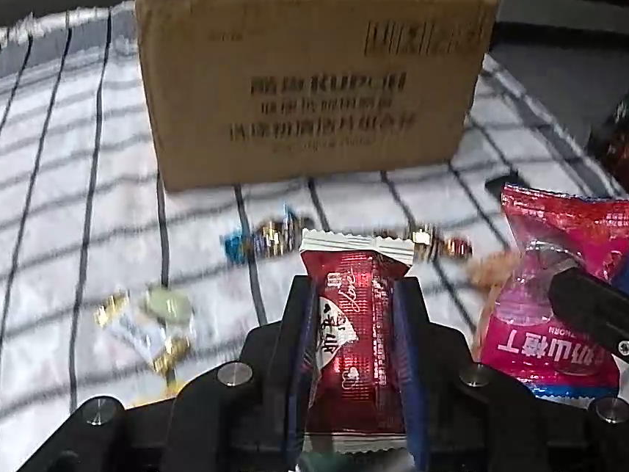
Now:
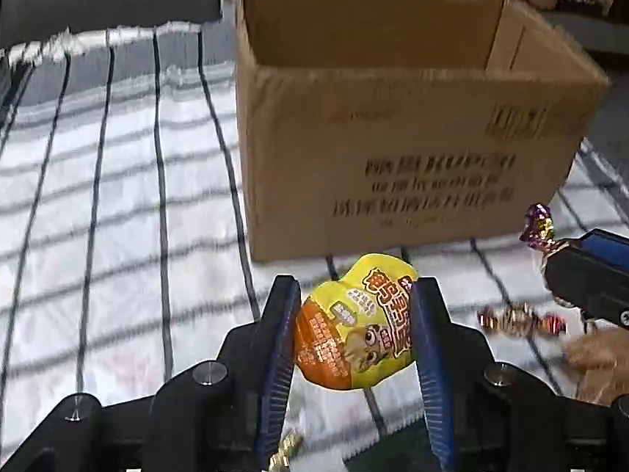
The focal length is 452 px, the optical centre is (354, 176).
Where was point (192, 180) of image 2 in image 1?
[125, 129]
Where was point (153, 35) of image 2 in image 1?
[107, 14]
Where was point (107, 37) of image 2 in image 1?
[67, 19]
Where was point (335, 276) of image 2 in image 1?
[240, 203]
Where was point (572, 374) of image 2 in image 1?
[477, 295]
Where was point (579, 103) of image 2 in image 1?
[464, 20]
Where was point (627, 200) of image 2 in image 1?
[560, 140]
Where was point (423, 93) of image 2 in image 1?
[291, 11]
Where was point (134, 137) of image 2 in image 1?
[80, 98]
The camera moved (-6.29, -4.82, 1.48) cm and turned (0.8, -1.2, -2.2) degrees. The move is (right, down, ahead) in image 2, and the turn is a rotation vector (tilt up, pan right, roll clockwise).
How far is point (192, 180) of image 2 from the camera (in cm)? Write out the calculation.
In image 1: (125, 129)
Lens distortion: too large to triangulate
Estimated depth ≈ 35.9 cm
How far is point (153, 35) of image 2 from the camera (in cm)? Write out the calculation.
In image 1: (107, 14)
Lens distortion: too large to triangulate
Estimated depth ≈ 55.8 cm
